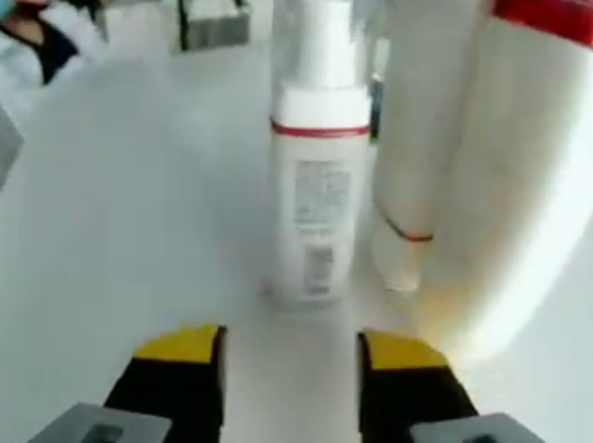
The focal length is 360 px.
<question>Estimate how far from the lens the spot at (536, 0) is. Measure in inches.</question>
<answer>2 inches.</answer>
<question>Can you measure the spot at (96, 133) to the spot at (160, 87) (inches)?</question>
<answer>5 inches.</answer>
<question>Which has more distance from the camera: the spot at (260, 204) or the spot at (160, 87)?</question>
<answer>The spot at (160, 87).</answer>
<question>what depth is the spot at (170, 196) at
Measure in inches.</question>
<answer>8 inches.</answer>
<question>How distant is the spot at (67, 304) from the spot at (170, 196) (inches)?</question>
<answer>4 inches.</answer>
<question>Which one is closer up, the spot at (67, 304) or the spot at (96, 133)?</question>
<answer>The spot at (67, 304).</answer>
